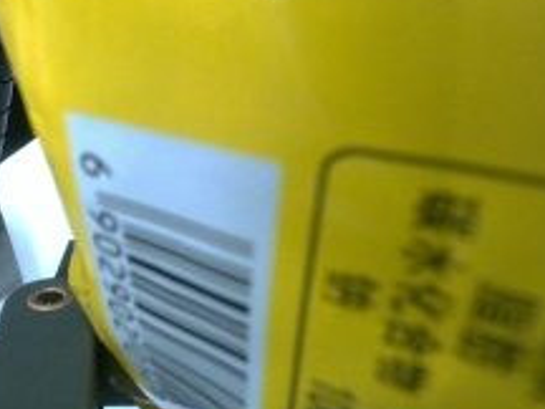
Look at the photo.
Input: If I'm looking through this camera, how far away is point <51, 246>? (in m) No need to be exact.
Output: 0.32 metres
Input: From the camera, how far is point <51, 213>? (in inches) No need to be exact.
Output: 13 inches
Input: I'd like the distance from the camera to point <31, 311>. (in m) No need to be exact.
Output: 0.09 metres
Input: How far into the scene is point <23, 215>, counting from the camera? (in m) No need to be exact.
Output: 0.34 metres
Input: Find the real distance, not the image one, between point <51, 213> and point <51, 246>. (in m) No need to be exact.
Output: 0.03 metres
